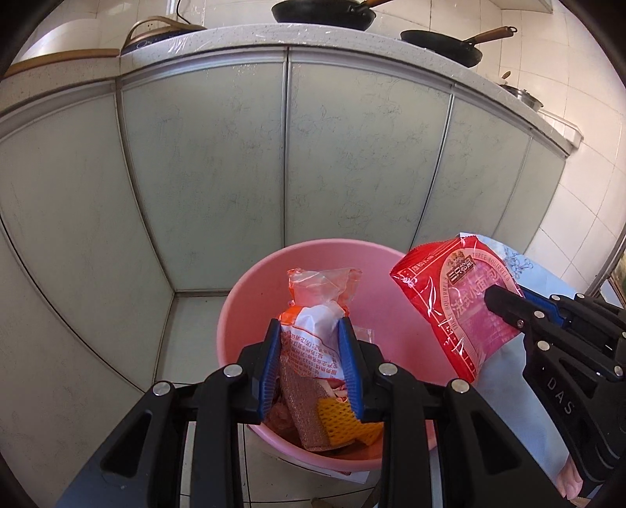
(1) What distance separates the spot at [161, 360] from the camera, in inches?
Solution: 22.1
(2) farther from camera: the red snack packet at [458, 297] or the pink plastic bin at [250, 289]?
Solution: pink plastic bin
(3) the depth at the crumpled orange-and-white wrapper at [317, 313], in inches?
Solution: 4.5
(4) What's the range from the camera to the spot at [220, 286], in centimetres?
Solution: 72.3
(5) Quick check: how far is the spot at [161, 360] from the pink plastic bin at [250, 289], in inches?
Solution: 22.5
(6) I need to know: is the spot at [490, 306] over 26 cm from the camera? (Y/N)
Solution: N
